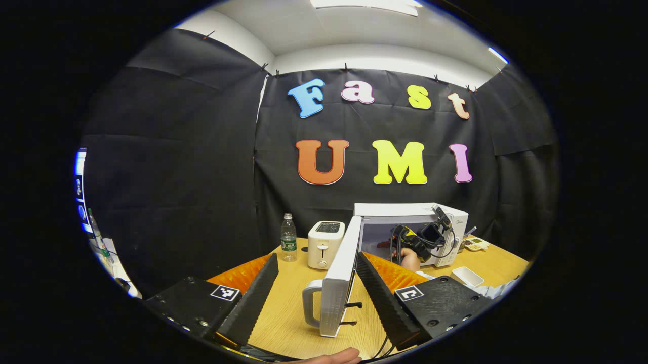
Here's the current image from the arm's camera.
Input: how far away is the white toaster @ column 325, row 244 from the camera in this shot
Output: 18.6 in.
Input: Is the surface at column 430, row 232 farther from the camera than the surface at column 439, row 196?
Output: No.
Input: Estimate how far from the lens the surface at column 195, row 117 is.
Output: 20.7 in.
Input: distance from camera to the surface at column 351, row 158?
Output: 35.0 in.
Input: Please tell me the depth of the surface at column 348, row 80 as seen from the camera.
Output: 36.0 in.
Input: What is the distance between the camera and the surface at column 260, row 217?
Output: 34.9 in.
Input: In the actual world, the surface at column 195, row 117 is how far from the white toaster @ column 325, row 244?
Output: 33.0 in.
